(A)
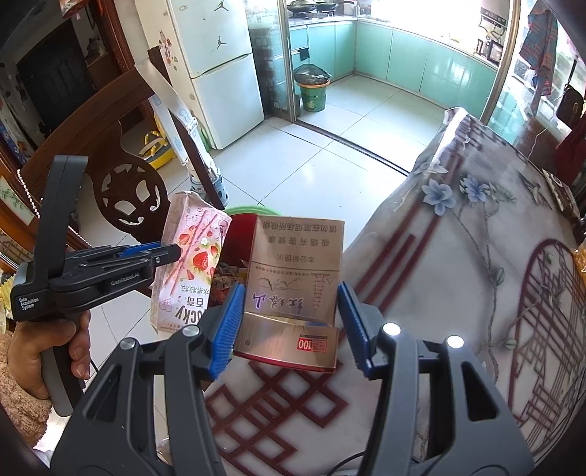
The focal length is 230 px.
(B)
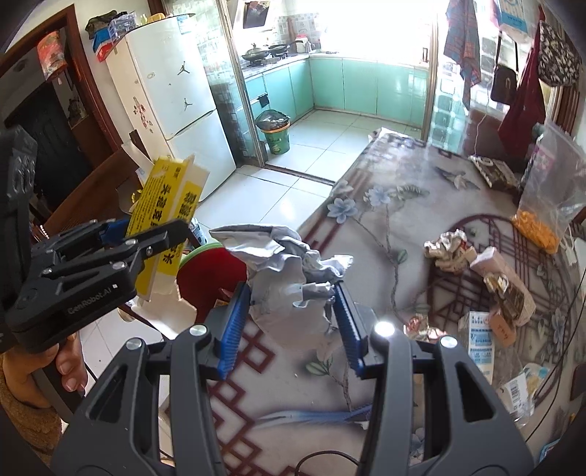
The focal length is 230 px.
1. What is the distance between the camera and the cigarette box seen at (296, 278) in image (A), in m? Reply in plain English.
Depth: 0.13 m.
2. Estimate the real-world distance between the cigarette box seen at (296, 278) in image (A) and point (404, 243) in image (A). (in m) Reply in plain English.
Best guess: 0.18 m.
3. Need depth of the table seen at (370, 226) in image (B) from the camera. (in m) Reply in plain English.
0.39 m.
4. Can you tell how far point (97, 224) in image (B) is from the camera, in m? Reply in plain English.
Close to 0.13 m.
